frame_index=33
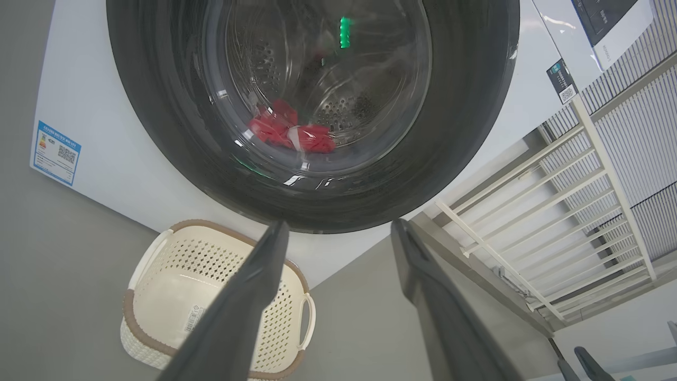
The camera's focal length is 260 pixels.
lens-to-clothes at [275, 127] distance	451 millimetres
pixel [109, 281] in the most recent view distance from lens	433 millimetres
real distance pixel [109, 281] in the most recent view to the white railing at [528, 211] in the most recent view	2021 millimetres
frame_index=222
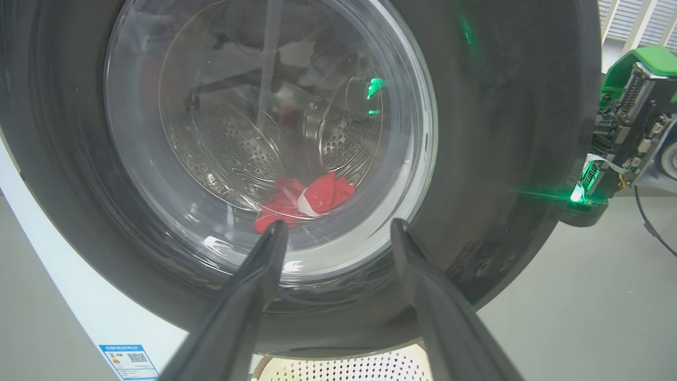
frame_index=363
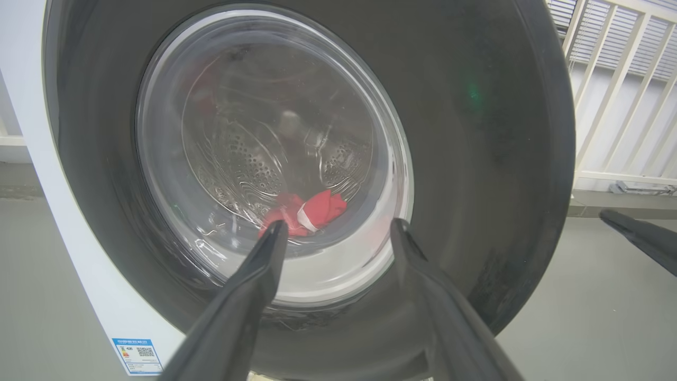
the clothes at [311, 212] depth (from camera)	432 millimetres
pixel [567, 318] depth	749 millimetres
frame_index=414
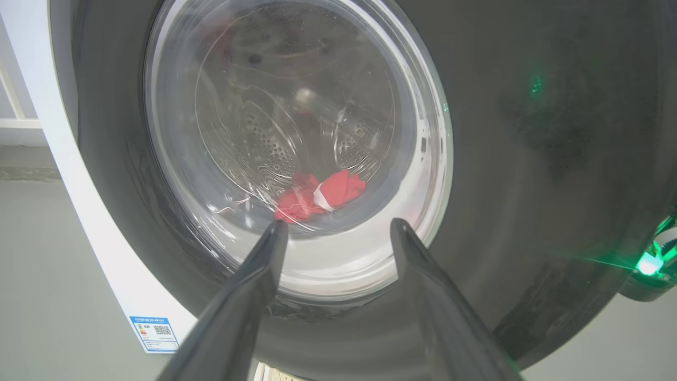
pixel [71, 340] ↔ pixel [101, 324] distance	60 millimetres
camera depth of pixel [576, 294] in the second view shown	743 millimetres
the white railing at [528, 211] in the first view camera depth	1632 millimetres
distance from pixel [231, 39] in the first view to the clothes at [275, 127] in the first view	143 millimetres
